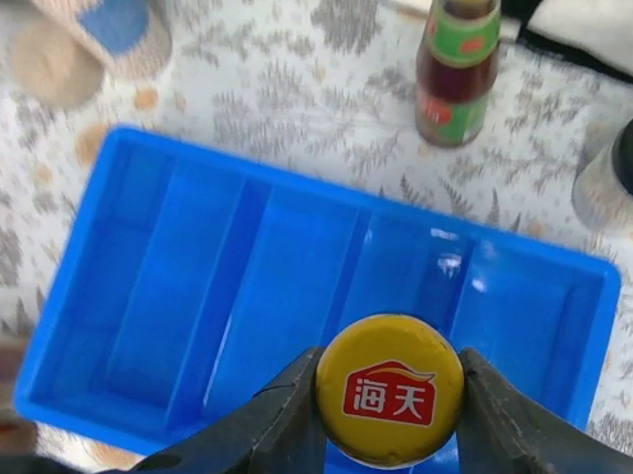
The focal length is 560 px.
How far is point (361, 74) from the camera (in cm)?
44.9
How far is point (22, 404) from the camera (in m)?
0.34
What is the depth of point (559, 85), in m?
0.44
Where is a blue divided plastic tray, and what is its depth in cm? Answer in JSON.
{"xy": [232, 258], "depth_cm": 39.7}
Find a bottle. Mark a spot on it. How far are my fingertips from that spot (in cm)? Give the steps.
Where the fingertips would meet: at (391, 359), depth ≈ 14.9 cm
Bottle: at (459, 46), depth ≈ 30.1 cm
Ahead = object depth - fingertip depth = 30.1 - 14.9 = 15.2 cm
Right of the fingertips ≈ 3.6 cm
Down from the fingertips ≈ -15.1 cm
Distance = sqrt(ahead^2 + right^2 + down^2) = sqrt(15.2^2 + 3.6^2 + (-15.1)^2) = 21.7 cm
